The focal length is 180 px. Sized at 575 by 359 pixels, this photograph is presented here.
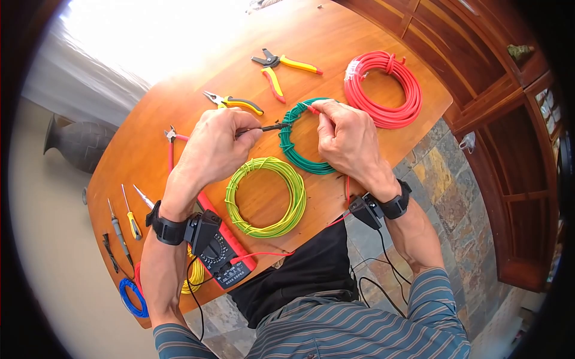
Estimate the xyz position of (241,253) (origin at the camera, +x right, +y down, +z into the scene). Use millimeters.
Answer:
(-81, 126, 281)

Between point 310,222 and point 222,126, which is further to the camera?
point 310,222

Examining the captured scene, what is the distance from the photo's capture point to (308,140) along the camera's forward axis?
1.072ft

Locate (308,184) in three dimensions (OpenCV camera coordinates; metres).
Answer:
(0.030, 0.010, 0.315)

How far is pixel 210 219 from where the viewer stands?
0.716ft

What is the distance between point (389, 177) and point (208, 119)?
0.821 ft

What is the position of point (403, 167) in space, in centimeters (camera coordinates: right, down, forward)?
(71.2, -6.5, 99.7)

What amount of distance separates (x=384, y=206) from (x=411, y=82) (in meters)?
0.27

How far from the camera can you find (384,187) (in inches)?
8.98

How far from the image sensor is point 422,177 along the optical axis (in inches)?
38.48

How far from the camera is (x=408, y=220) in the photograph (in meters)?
0.23

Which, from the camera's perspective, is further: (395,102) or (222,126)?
(395,102)

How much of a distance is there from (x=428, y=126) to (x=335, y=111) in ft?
0.84

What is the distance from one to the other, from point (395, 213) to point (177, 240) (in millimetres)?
307

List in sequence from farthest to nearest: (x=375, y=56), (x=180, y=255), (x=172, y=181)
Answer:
(x=375, y=56), (x=180, y=255), (x=172, y=181)

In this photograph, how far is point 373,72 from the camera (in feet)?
1.07

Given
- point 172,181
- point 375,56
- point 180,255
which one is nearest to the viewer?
point 172,181

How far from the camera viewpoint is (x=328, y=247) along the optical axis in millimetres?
481

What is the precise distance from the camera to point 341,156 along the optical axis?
0.23m

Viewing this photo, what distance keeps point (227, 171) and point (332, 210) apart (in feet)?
0.61

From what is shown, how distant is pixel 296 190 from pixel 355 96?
0.664ft

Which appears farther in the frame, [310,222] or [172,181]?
[310,222]

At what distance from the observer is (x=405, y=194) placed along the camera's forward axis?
234 mm
